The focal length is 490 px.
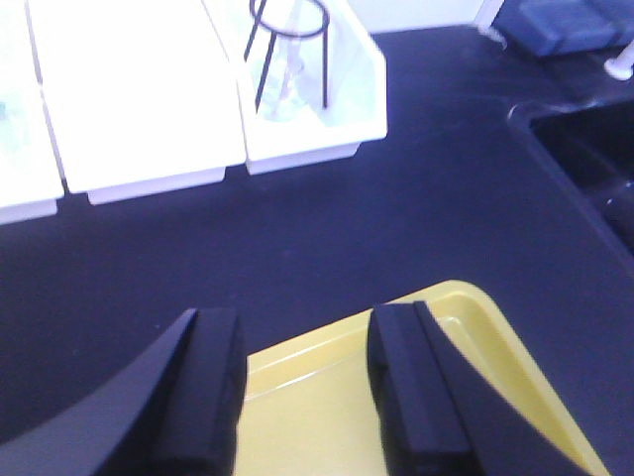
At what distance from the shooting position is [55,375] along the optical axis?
15.03 inches

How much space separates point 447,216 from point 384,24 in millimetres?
339

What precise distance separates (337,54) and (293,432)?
0.391 metres

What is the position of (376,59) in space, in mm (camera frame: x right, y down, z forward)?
(71, -162, 505)

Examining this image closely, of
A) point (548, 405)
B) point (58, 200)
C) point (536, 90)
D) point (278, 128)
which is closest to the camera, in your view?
point (548, 405)

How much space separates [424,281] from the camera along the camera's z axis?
1.621ft

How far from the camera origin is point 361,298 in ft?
1.535

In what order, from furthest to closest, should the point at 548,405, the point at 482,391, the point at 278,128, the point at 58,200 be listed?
the point at 278,128
the point at 58,200
the point at 548,405
the point at 482,391

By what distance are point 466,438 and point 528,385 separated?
1.317 feet

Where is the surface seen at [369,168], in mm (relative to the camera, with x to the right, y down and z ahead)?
(72, -57, 571)

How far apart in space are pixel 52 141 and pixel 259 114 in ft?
0.717

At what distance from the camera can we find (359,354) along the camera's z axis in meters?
0.433

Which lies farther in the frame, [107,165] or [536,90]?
[536,90]

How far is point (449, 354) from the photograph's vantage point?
0.311 feet

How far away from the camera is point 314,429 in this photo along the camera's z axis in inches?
15.38

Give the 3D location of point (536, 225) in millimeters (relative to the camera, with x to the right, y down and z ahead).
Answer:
(265, 11, 570)

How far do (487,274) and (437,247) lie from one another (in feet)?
0.191

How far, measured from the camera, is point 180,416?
82 mm

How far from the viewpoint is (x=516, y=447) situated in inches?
2.73

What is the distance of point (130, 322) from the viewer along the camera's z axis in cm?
41.5

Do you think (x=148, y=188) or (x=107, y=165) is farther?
(x=148, y=188)

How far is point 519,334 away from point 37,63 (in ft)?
1.659

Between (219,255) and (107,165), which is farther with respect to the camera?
(219,255)
